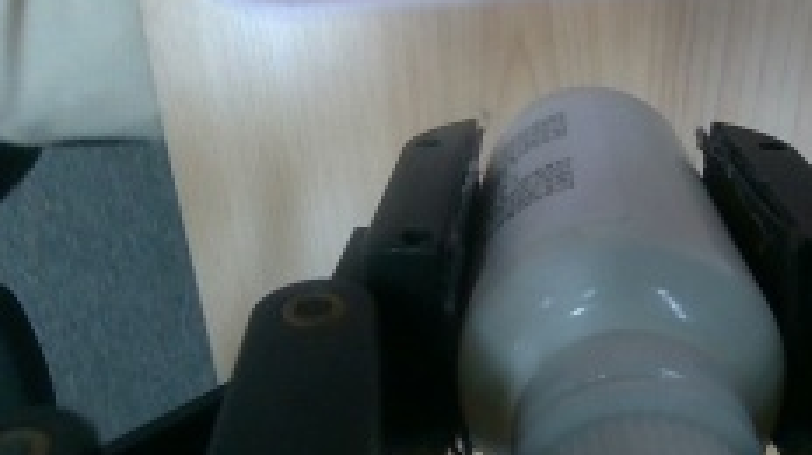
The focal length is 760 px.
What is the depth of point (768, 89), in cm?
27.1
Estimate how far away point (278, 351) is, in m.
0.065
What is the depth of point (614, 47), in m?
0.263
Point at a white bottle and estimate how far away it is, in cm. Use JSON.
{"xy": [624, 362], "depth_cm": 6.5}
